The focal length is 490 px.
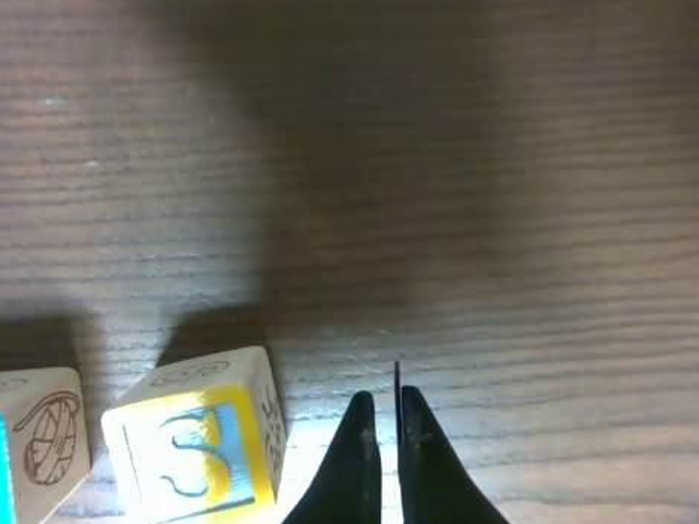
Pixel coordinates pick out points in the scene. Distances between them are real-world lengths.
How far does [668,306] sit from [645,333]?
10 mm

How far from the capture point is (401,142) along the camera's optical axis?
12.7 centimetres

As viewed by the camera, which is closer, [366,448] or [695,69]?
[366,448]

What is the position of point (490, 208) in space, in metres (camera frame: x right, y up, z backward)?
(0.038, 0.015, -0.129)

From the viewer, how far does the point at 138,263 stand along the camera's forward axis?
0.126 metres

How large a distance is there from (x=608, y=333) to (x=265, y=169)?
0.344 ft

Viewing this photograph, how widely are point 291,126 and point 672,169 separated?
10.6 centimetres

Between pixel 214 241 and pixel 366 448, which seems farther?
pixel 214 241

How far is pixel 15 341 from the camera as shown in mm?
127

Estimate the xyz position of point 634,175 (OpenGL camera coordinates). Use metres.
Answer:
(0.079, 0.024, -0.130)

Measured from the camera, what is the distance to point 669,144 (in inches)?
5.11

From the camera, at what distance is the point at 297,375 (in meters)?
0.130

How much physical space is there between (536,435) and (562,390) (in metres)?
0.015

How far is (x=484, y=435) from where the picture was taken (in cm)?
13.3

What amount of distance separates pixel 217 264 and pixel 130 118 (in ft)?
0.139

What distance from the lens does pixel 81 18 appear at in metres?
0.122

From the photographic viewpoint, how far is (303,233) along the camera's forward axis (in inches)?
5.03

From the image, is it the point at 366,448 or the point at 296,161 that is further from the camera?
the point at 296,161

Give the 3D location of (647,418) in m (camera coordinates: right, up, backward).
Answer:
(0.086, -0.045, -0.135)

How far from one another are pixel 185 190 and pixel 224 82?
29 mm

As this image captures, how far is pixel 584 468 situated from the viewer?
0.135 metres
